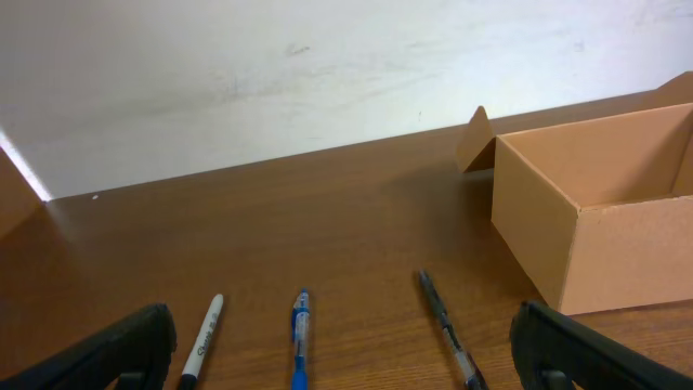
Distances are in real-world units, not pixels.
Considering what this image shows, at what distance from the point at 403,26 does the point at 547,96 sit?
283 millimetres

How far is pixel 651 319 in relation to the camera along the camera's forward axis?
25.6 centimetres

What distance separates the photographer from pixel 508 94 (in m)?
0.599

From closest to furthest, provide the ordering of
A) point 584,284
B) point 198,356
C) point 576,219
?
point 576,219
point 584,284
point 198,356

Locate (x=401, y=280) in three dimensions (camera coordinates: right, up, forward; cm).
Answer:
(5.1, -7.9, 33.2)

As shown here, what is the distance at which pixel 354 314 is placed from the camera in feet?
1.008

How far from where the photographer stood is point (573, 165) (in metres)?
0.349

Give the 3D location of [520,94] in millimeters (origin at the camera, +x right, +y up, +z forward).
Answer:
(297, 173, 599)

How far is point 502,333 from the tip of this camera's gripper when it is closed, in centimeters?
22.2

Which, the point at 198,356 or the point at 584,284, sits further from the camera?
the point at 198,356

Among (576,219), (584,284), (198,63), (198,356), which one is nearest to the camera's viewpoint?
(576,219)

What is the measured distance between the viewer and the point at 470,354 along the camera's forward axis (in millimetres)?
257

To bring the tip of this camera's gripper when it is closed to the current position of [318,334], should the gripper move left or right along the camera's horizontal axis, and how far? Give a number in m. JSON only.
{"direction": "left", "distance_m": 0.023}

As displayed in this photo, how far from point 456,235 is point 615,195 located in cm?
17.3

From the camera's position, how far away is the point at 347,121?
1.999 ft

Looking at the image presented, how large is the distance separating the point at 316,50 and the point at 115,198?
1.403ft

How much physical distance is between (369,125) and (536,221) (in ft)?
1.241

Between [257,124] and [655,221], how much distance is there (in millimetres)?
536

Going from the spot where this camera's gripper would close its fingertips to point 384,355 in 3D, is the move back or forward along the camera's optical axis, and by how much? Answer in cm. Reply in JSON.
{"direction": "forward", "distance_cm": 17.3}

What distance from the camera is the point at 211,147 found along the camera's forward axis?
62.0 cm

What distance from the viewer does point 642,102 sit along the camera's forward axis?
57.2 cm

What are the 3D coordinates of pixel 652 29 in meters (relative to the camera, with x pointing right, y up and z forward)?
(0.488, 0.265, 0.557)

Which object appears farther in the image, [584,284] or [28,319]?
[28,319]

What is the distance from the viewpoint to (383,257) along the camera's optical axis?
1.195 ft

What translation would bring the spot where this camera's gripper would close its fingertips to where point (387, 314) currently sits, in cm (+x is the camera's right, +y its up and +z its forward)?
(3.5, -6.8, 20.6)

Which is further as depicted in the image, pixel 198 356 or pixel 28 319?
pixel 28 319

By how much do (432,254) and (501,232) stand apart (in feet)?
0.250
